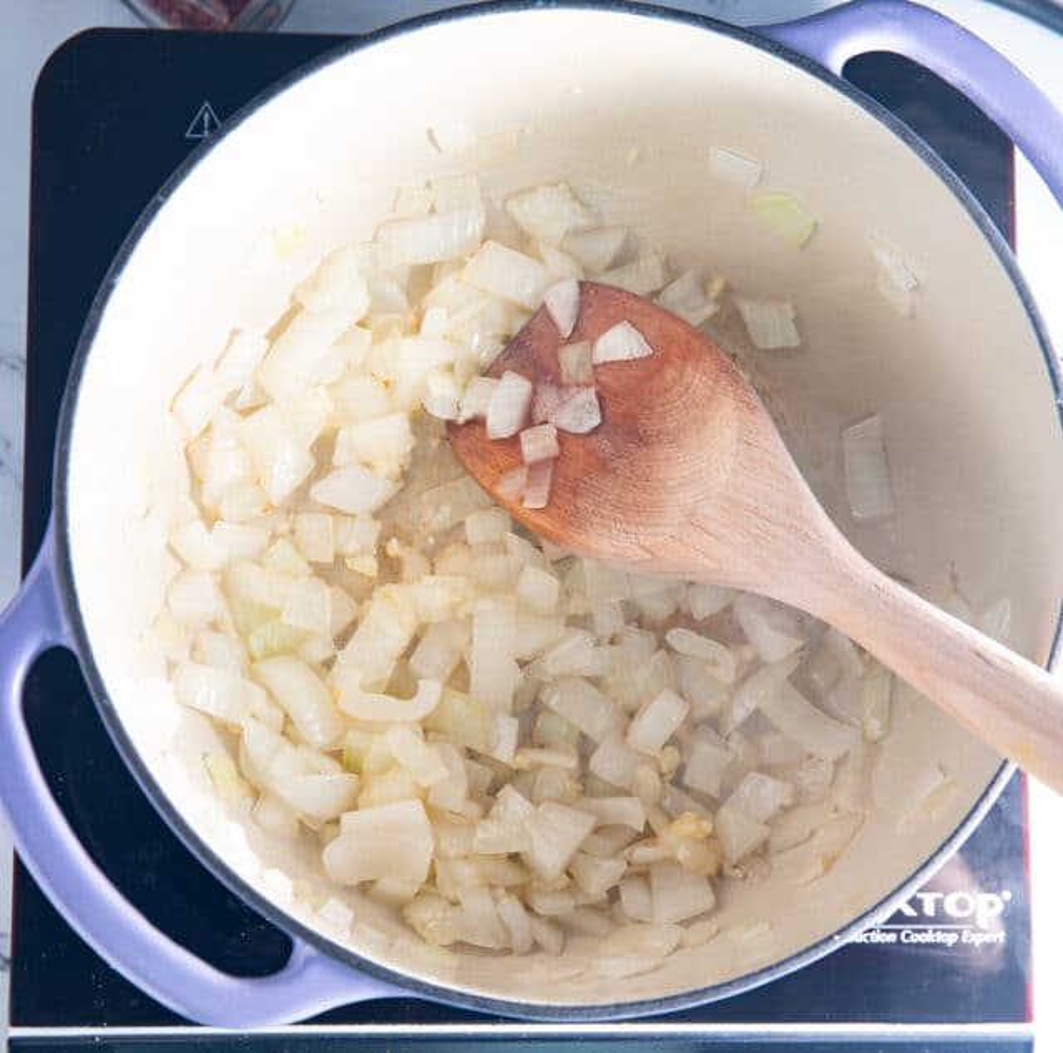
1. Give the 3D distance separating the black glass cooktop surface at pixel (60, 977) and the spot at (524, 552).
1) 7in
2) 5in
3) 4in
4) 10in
1) 7in
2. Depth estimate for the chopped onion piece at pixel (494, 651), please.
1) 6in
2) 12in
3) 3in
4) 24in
4) 24in
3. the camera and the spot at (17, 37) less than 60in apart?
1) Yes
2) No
1) Yes
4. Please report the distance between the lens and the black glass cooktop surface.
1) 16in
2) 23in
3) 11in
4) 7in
2) 23in
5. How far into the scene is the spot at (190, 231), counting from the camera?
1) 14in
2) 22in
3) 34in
2) 22in
